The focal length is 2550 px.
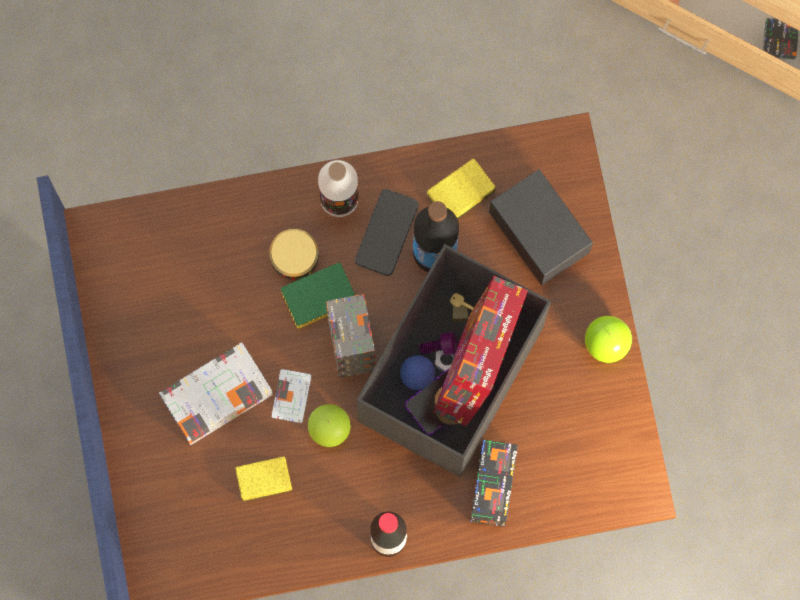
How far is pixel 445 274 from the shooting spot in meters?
4.411

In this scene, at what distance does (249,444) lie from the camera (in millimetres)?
4371

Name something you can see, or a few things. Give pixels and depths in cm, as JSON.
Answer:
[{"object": "block", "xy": [459, 313], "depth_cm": 439.1}, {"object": "bottle", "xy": [433, 233], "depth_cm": 422.0}]

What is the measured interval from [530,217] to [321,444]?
0.529 meters

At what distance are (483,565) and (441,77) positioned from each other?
1.051 metres

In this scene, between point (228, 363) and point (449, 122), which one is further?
point (449, 122)

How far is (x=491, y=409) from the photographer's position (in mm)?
4176

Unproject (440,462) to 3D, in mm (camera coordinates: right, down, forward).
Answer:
(69, 276, 4317)

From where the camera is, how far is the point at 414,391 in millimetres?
4389

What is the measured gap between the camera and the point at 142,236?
4448 mm

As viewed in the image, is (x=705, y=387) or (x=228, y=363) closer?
(x=228, y=363)

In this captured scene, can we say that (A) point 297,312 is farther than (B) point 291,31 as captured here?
No

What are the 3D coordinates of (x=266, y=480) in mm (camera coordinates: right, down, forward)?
(-227, 307, 4327)

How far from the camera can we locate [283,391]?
439.0cm

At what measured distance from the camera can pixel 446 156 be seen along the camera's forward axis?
4480 mm

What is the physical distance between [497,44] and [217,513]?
1.544 m

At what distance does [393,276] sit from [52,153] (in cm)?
125.7

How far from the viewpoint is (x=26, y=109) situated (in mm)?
5442
